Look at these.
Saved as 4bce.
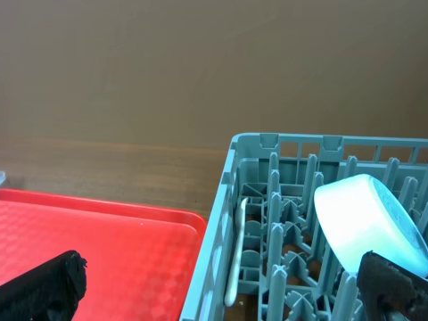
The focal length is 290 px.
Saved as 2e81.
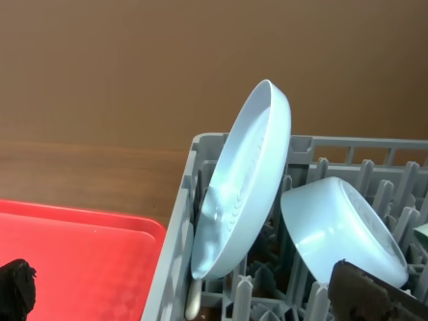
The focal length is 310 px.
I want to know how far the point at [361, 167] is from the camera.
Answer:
17.6 inches.
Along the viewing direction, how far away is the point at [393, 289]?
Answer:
3.0 inches.
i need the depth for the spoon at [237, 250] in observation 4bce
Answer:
12.4 inches.
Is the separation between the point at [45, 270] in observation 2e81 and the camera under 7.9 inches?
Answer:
No.
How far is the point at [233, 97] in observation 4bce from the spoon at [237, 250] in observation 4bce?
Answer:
14.5 inches.
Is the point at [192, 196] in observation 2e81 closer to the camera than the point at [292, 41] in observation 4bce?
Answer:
Yes.
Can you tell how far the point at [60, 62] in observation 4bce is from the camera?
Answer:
25.6 inches.
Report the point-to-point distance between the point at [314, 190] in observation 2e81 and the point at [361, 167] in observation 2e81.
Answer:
7.9 inches.
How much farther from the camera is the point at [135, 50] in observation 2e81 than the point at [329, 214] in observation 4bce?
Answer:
12.9 inches.
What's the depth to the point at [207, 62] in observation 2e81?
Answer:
22.8 inches.
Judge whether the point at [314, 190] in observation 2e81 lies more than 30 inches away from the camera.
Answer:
No.
